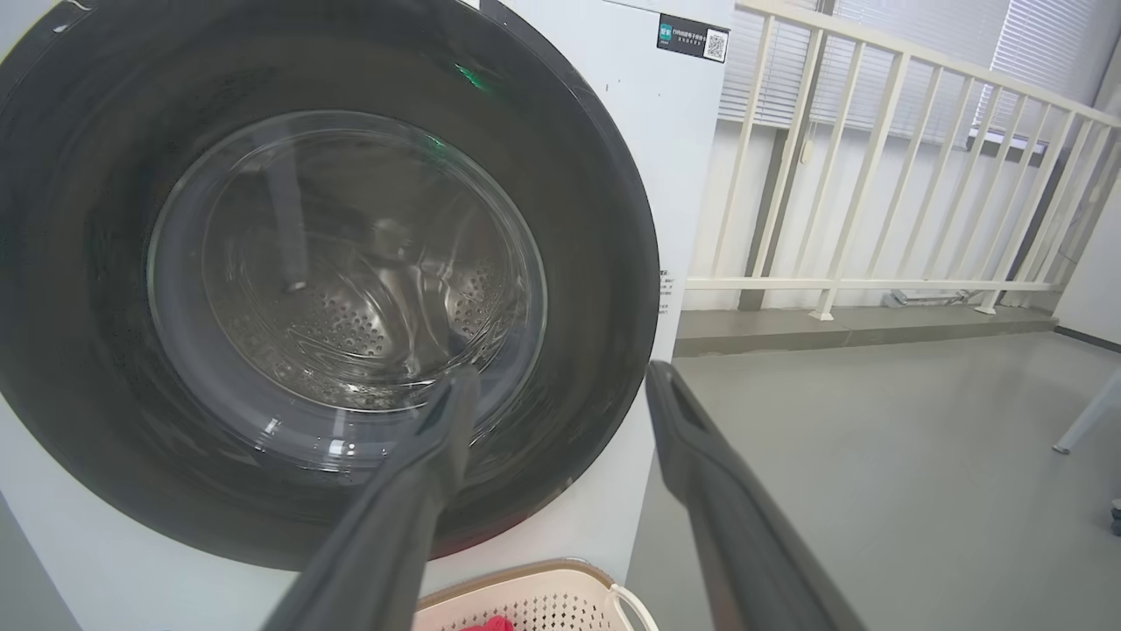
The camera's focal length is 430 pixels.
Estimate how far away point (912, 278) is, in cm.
163.3
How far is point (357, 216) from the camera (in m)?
0.343
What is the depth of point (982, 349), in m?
1.739
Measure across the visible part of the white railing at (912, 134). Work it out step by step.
Physical size ≈ 78.1 cm
Edge pixels: (878, 289), (932, 50)
Apparent size = √((932 - 878)² + (289 - 50)²) = 245 px
